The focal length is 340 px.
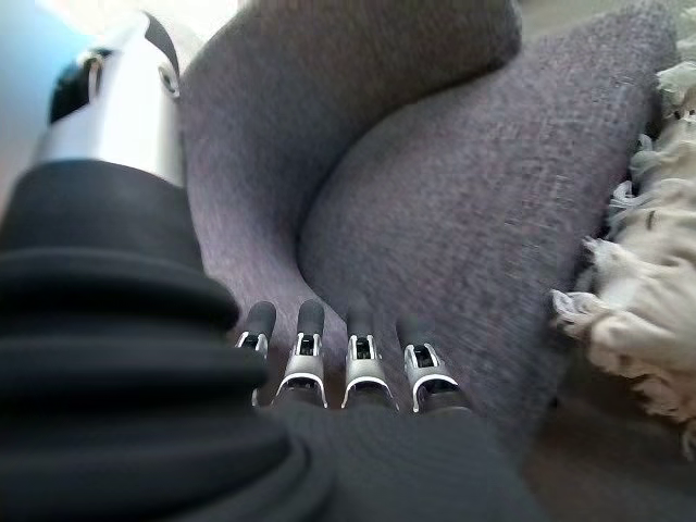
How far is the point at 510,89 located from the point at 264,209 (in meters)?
0.535

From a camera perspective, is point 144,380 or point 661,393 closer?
point 144,380

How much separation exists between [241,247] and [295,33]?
0.487 metres

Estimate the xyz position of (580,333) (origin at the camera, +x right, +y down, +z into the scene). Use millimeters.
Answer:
(253, 93, 341)

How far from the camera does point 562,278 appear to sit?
14.88 inches

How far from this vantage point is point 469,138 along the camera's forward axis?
1.787 feet

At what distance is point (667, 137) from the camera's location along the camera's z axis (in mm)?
401

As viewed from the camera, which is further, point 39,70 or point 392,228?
point 39,70

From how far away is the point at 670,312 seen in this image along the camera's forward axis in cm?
29.6

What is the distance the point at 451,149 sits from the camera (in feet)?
1.844

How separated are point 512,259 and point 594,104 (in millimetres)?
222

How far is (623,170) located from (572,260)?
13.4 cm

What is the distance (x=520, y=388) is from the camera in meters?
0.368

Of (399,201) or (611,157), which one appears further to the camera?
(399,201)

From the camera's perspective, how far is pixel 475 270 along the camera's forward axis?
1.365 feet

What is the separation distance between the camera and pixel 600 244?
1.240 feet

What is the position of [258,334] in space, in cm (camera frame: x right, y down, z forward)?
(-2.4, 3.6, 13.0)

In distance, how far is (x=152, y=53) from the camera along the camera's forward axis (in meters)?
0.074

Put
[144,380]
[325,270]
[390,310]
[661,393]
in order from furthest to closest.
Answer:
[325,270], [390,310], [661,393], [144,380]

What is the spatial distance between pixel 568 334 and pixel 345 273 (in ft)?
1.082

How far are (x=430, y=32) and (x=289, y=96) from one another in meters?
0.339

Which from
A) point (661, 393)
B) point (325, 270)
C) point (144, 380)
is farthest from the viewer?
point (325, 270)

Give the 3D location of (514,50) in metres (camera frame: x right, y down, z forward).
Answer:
(0.327, -0.315, 0.592)
